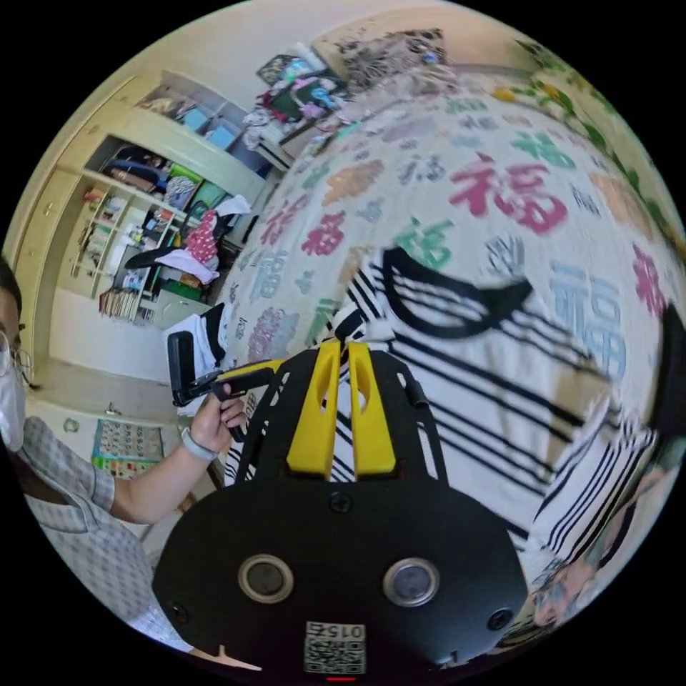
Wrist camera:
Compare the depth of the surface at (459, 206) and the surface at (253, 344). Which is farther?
The surface at (253, 344)

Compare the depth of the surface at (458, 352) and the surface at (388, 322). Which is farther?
The surface at (388, 322)

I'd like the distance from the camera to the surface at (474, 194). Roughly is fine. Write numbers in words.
Twenty-five centimetres

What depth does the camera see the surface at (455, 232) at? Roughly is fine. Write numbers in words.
Twenty-six centimetres

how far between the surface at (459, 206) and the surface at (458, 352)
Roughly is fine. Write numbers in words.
Twenty-six centimetres

